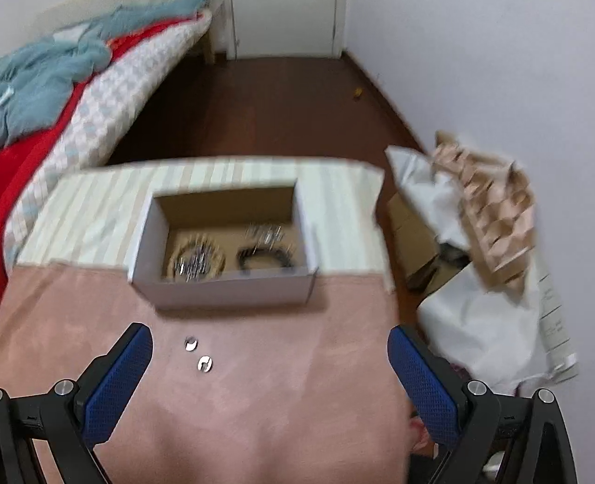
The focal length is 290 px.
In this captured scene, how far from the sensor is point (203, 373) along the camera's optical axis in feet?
0.86

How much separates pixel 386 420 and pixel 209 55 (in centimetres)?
238.1

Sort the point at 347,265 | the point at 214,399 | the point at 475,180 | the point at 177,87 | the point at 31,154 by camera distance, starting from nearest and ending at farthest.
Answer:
the point at 214,399 → the point at 347,265 → the point at 31,154 → the point at 475,180 → the point at 177,87

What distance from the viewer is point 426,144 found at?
112.9cm

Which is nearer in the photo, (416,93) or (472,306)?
(472,306)

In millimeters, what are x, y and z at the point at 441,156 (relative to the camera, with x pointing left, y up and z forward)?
(-466, 271, 809)

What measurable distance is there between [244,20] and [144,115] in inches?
45.01

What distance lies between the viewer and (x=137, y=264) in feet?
0.85

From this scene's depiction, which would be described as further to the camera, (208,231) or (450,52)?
(450,52)

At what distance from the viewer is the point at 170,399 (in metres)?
0.24

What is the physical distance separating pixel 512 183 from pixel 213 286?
0.81 metres

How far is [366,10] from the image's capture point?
1.38 metres

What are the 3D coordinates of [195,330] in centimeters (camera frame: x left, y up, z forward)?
(11.0, -9.7, 29.0)

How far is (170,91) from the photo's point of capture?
1.56 metres

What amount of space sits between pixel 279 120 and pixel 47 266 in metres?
1.27

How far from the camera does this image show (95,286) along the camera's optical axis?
306mm

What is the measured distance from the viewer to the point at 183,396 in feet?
0.81

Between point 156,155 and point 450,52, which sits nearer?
point 450,52

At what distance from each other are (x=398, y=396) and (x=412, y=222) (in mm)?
601

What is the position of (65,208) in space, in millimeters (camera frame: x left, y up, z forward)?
(404, 61, 381)

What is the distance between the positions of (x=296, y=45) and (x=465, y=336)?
230.2 cm

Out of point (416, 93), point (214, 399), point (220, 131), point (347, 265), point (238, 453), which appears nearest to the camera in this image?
point (238, 453)

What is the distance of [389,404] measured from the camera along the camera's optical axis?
25.5 centimetres
